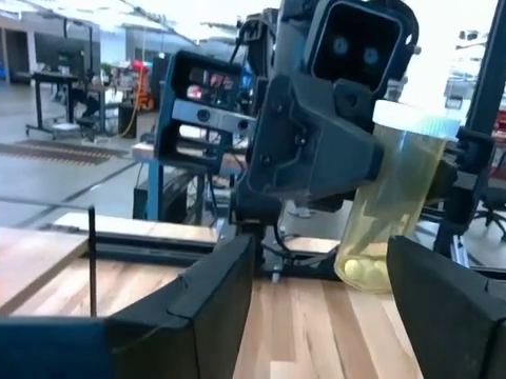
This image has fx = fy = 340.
Cropping slivers off the image's upper edge, which object is lost sooner, the white cap at pixel x=431, y=124 or the pale yellow medicine bottle at pixel x=403, y=195?
=> the white cap
Which side of the image, right or left, is farther from the pale yellow medicine bottle at pixel x=403, y=195?
=> left
